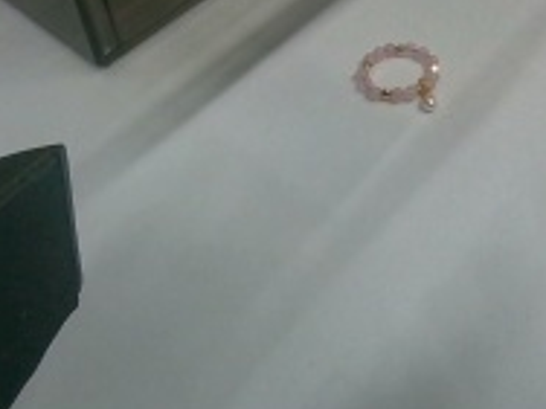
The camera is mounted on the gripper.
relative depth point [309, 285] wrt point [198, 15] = -2 inches.
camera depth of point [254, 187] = 7 inches.
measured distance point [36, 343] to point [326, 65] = 6 inches.
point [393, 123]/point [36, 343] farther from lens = Point [393, 123].
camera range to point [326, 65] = 8 inches.
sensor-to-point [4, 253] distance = 3 inches.
